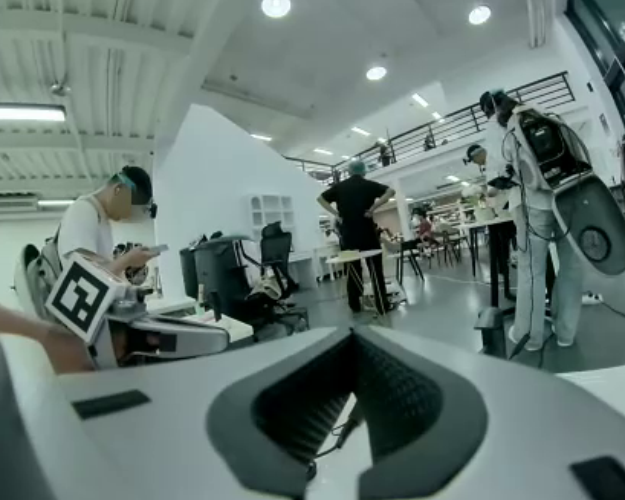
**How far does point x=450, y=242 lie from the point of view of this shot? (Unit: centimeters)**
I'd say 387.3 centimeters.

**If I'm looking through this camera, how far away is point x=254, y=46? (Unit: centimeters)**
That's 435.7 centimeters.

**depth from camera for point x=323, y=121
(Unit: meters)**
Roughly 7.970 meters from the viewpoint.

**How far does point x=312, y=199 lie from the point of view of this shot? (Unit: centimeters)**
Roughly 512.6 centimeters from the viewpoint.

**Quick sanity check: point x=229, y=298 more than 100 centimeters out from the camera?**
yes

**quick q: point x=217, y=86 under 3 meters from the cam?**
no

